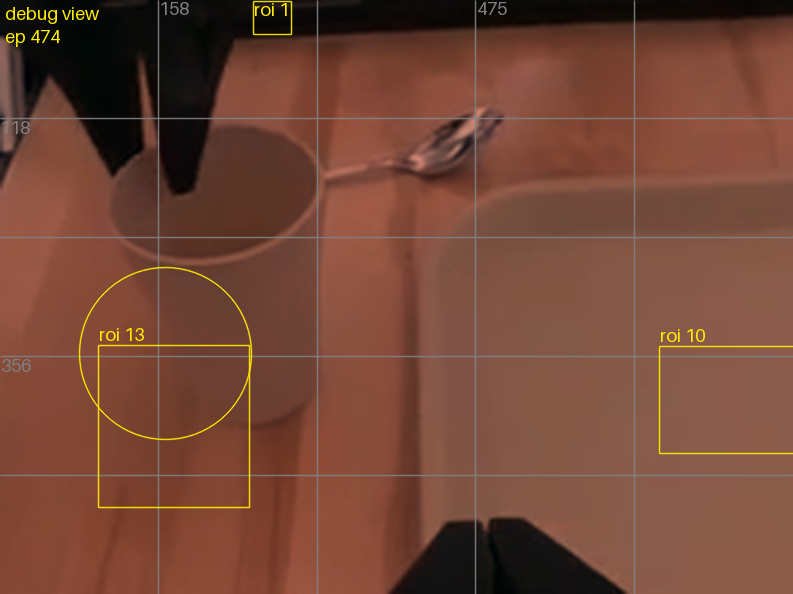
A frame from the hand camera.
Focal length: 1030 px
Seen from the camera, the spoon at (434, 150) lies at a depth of 54.0 centimeters.
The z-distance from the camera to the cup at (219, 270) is 35.0 centimeters.
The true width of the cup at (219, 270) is 6.8 centimeters.
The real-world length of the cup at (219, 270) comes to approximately 11.4 centimeters.
